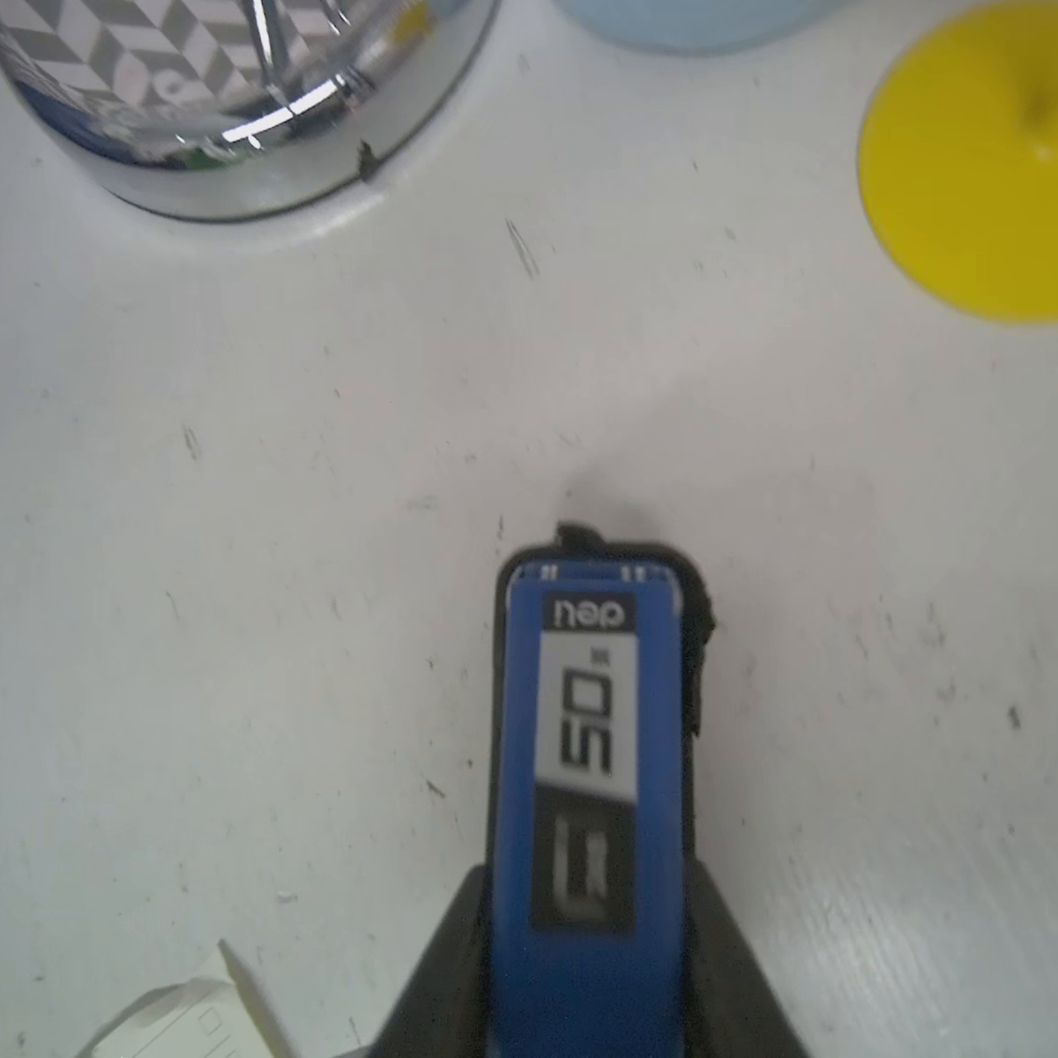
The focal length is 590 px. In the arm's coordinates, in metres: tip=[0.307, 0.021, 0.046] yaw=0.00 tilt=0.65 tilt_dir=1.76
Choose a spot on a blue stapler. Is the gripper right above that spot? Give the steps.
Blue stapler: at (587, 697)
Spot straight below the gripper: (575, 890)
Gap right in the picture ≈ 0.004 m
Gap up in the picture ≈ 0.029 m
Picture right, in the arm's axes = (cos(yaw), sin(yaw)) = (cos(0.00), sin(0.00)) = (1.000, 0.000)
Picture up, in the arm's axes = (-sin(yaw), cos(yaw)) = (0.000, 1.000)
Move = gap right × picture right + gap up × picture up = 0.004 × (1.000, 0.000) + 0.029 × (0.000, 1.000) = (0.004, 0.029) m
Target = tip + move = (0.307, 0.021) + (0.004, 0.029) = (0.311, 0.050) m
Distance to move = √(0.004² + 0.029²) = 0.029 m
Lined up (within 0.02 m)? 0.029 ≥ 0.02, so no
